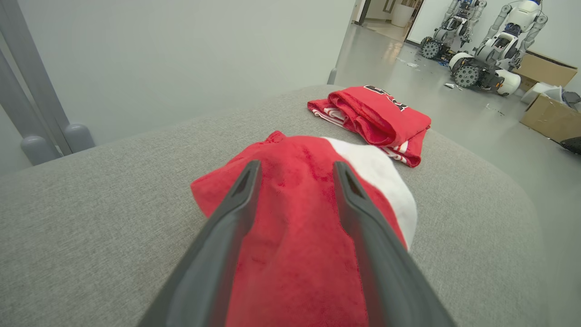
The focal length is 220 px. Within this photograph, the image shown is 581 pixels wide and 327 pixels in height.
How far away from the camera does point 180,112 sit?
23.23 inches

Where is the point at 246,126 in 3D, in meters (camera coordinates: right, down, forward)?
(-0.064, -0.045, 0.327)

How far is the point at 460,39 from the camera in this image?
289.1cm

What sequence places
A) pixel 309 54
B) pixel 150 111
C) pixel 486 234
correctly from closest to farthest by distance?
pixel 486 234 → pixel 150 111 → pixel 309 54

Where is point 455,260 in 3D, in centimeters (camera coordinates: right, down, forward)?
(17.2, 10.9, 22.3)

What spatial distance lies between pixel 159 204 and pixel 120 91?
0.404 m

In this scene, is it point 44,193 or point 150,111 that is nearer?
point 44,193

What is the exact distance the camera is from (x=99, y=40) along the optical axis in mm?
389

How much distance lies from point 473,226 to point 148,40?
0.641 metres

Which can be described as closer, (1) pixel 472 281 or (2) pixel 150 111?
(1) pixel 472 281

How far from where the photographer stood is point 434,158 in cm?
37.5

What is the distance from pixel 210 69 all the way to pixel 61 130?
34.4 cm

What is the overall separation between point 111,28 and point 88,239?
1.364ft

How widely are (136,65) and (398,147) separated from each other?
1.730ft

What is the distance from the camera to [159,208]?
19.3cm

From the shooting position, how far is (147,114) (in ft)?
1.738

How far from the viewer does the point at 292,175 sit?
0.107 metres

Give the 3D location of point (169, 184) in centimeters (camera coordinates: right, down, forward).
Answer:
(-11.8, 2.8, 21.5)

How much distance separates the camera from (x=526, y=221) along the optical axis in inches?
12.08

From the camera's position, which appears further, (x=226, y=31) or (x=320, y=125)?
(x=226, y=31)

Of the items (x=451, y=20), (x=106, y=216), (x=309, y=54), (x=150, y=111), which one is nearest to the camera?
(x=106, y=216)

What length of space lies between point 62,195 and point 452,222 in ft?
1.339

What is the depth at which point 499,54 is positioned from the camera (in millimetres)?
2282
